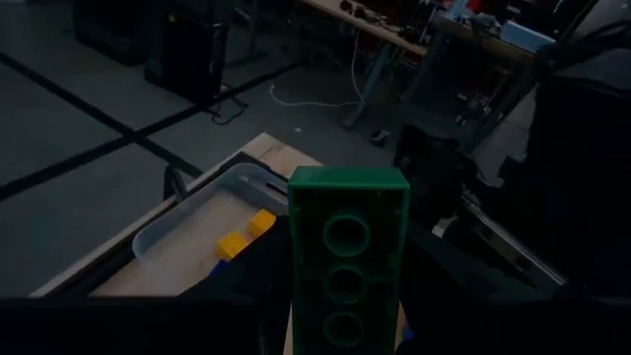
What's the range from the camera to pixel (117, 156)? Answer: 1.64 m
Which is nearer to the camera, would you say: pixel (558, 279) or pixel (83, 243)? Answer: Pixel (558, 279)
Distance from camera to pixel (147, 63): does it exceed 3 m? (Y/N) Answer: N
